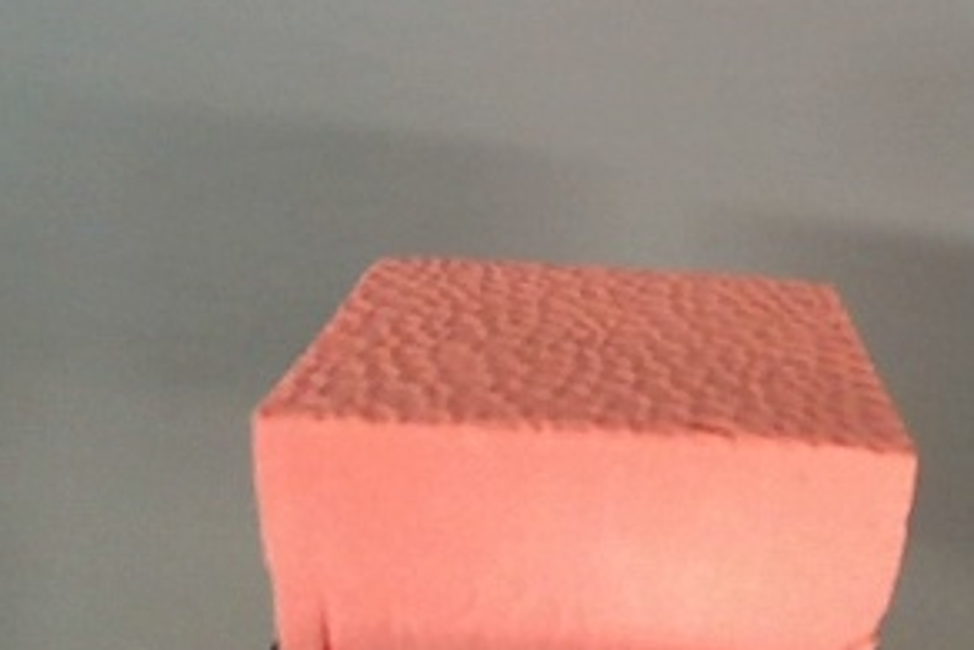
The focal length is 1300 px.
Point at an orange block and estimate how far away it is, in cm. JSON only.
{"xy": [585, 511], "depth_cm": 11.5}
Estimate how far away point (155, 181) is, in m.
0.296
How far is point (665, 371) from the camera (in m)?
0.132
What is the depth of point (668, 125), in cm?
27.6
